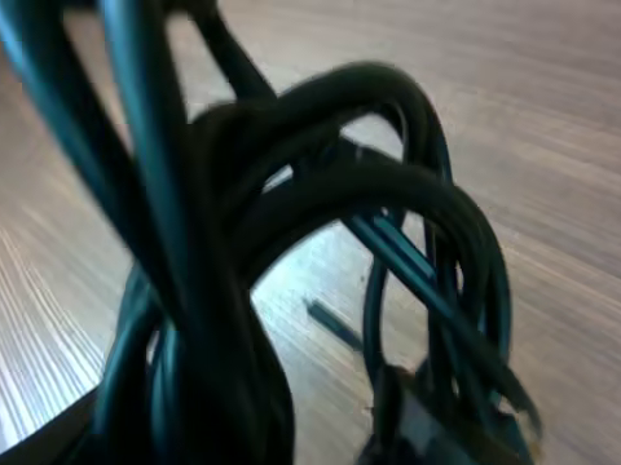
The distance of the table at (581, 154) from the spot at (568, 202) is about 3.8 centimetres.
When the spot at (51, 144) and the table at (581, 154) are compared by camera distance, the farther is the spot at (51, 144).
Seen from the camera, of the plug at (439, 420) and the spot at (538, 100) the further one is the spot at (538, 100).
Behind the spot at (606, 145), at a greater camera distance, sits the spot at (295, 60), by 12.2 centimetres.
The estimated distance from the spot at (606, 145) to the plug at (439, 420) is 30.8 centimetres.
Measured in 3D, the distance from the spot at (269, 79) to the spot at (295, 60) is 3.2 centimetres.
